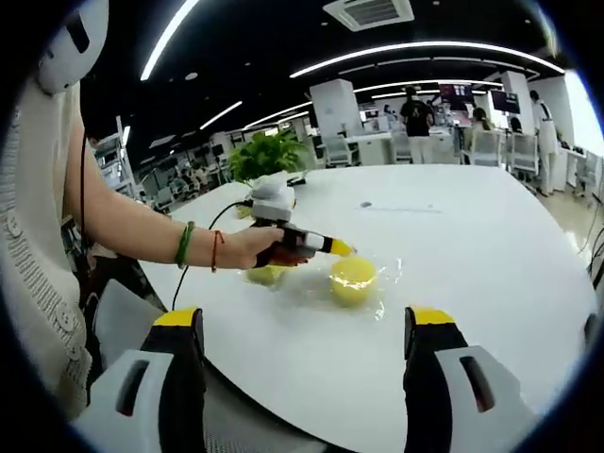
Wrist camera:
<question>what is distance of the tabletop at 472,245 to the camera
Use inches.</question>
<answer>12.1 in</answer>
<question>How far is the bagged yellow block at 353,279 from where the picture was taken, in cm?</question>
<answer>29.5 cm</answer>
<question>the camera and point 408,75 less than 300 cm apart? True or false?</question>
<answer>False</answer>
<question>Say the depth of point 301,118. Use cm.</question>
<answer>504.0 cm</answer>
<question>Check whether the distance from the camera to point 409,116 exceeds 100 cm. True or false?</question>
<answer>True</answer>
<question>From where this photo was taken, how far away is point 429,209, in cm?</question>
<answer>49.3 cm</answer>
